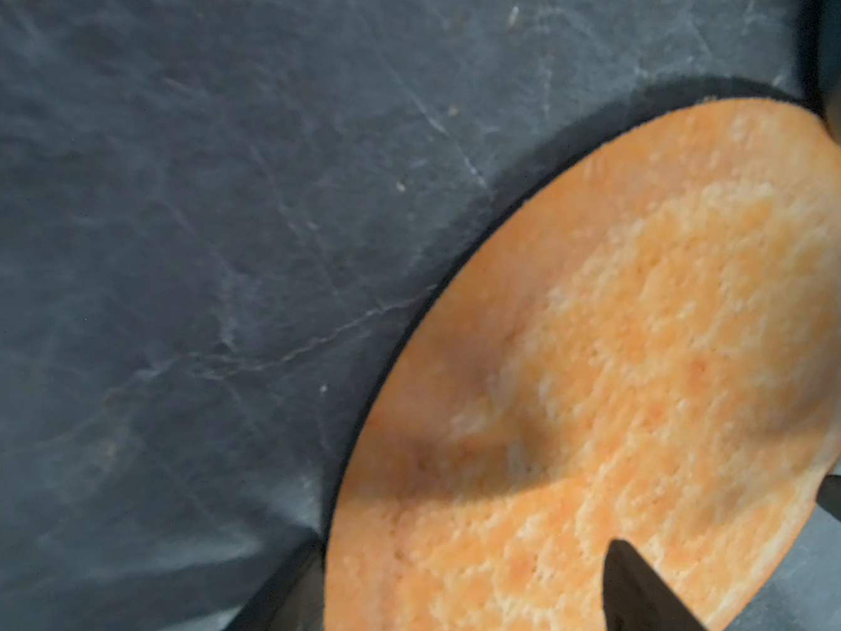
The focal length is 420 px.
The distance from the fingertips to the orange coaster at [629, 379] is 0.06 m.
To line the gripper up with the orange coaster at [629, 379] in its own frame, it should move 0.04 m right and 0.03 m up.
